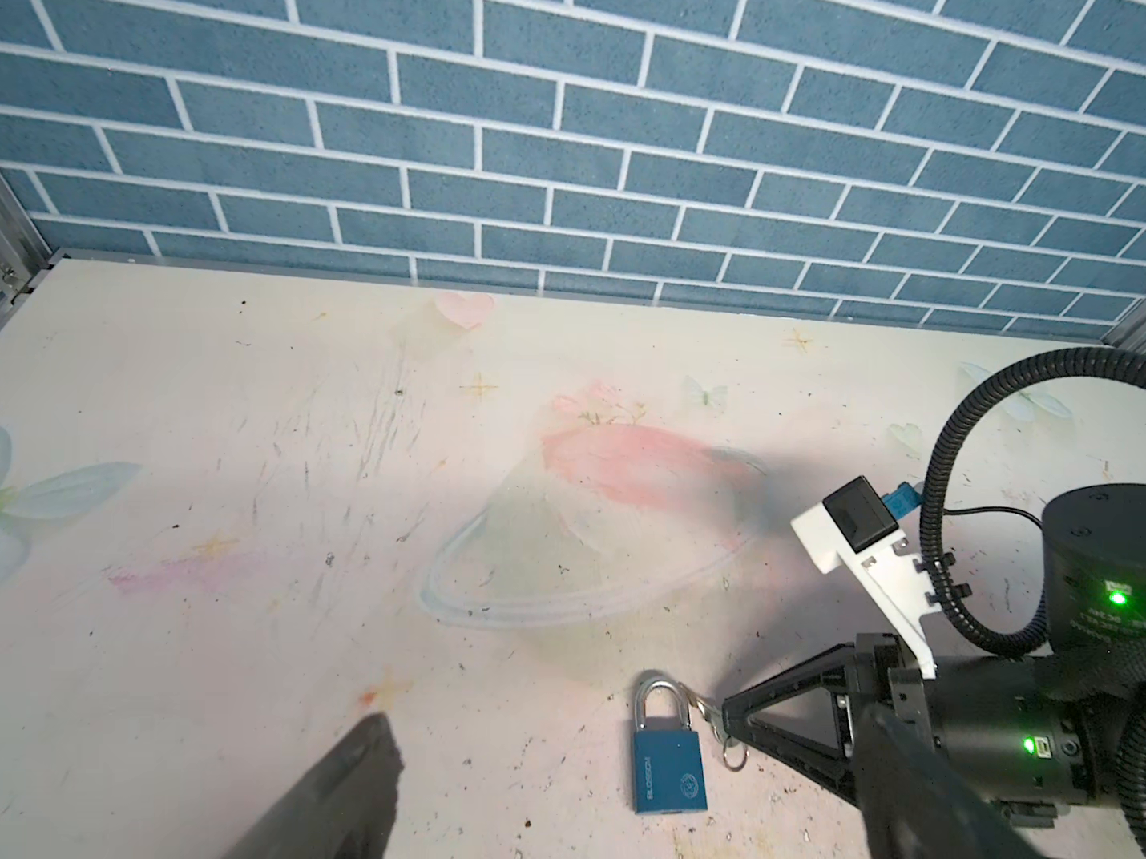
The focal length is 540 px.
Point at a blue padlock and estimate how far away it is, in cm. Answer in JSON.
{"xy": [670, 770], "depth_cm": 28.3}
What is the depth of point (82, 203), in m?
0.45
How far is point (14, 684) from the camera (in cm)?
26.4
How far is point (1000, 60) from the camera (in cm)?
45.0
